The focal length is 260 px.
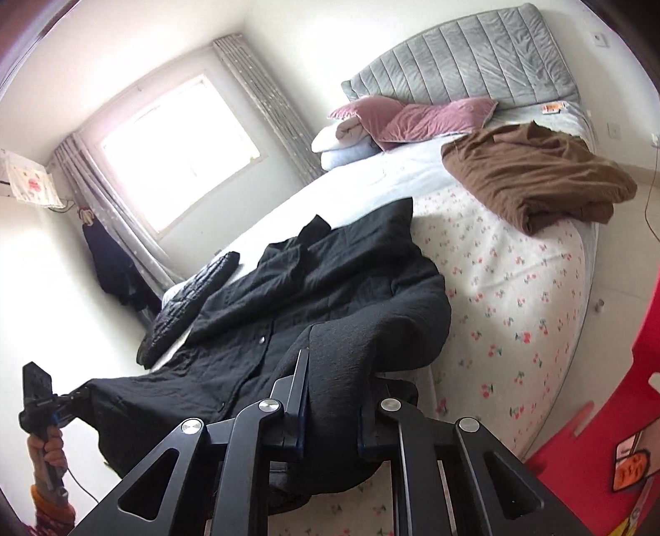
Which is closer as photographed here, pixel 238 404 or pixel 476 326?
pixel 476 326

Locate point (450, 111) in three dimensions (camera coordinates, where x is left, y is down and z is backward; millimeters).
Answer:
(-633, -847, -1091)

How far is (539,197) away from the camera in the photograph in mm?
313

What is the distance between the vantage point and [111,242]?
1604 mm

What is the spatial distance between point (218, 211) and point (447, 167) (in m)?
2.323

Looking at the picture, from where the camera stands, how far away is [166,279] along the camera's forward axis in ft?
6.538

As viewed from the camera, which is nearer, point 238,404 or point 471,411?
point 471,411

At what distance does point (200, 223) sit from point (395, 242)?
2.461 meters

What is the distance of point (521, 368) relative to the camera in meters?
0.178

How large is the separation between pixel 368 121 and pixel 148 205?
2.201 meters

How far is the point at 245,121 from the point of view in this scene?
2426 millimetres

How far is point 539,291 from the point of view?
0.226 meters

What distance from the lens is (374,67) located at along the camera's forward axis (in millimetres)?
1548

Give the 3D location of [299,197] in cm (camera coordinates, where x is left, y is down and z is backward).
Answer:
(19.6, -45.1, -161.3)

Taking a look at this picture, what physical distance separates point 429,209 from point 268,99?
2.663 metres

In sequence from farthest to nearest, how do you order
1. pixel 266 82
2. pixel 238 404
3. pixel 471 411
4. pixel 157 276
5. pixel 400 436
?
pixel 266 82 > pixel 157 276 > pixel 238 404 > pixel 471 411 > pixel 400 436

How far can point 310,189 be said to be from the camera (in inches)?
64.26
